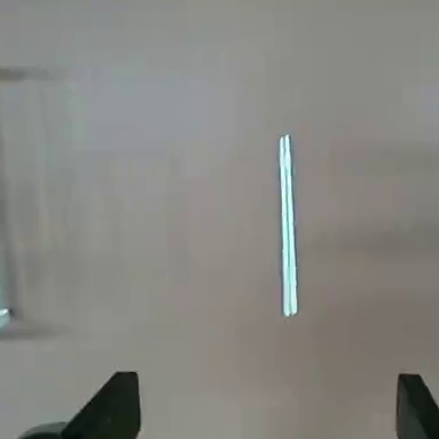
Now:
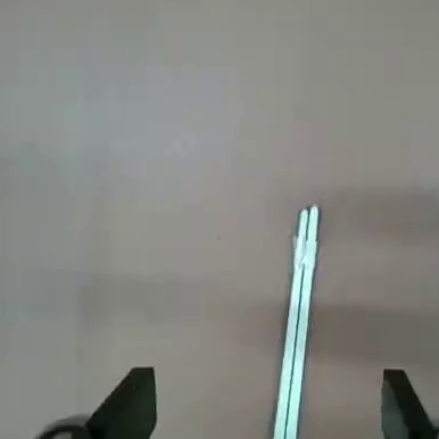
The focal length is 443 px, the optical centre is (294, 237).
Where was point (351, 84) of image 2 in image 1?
[297, 68]
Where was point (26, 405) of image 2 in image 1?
[150, 266]
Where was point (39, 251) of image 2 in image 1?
[145, 181]
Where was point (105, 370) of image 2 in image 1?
[189, 240]
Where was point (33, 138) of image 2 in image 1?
[134, 120]
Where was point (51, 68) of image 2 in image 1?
[138, 81]
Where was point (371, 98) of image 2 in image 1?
[309, 74]
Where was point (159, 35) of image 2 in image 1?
[193, 56]
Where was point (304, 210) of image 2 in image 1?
[281, 138]
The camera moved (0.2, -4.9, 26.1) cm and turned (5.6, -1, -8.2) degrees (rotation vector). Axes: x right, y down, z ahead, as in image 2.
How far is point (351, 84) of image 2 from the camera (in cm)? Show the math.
In image 1: (297, 68)
Lens distortion: small
With the camera's turn undone = (297, 68) rotated by (-5.6, 1, 8.2) degrees = (325, 118)
Disparity in y = 118 - 84 = 34 px
Pixels from centre = 118 - 237 = -119 px
Depth = (focal length * move down - pixels from centre * move ahead) / disparity = (443 * (-4.9) - (-119) * 26.1) / 34 = (-2170.7 - (-3105.9)) / 34 = 935.2 / 34 = 27.5 cm
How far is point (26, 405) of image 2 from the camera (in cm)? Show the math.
In image 1: (150, 266)
Lens distortion: small
With the camera's turn undone = (150, 266) rotated by (-5.6, 1, 8.2) degrees = (151, 289)
Disparity in x = 151 - 26 = 125 px
Pixels from centre = 151 - 294 = -143 px
Depth = (focal length * move right - pixels from centre * move ahead) / disparity = (443 * 0.2 - (-143) * 26.1) / 125 = (88.6 - (-3732.3)) / 125 = 3820.9 / 125 = 30.6 cm
